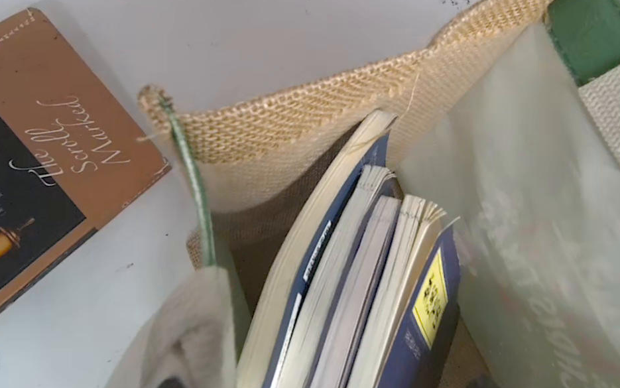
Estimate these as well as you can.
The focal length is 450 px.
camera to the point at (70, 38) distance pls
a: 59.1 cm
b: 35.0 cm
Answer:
b
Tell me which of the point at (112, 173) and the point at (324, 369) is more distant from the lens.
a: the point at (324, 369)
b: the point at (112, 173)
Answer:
b
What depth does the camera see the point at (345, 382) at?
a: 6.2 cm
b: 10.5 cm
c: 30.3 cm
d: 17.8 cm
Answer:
d
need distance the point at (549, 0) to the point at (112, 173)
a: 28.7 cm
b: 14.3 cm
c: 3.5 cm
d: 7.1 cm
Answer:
a
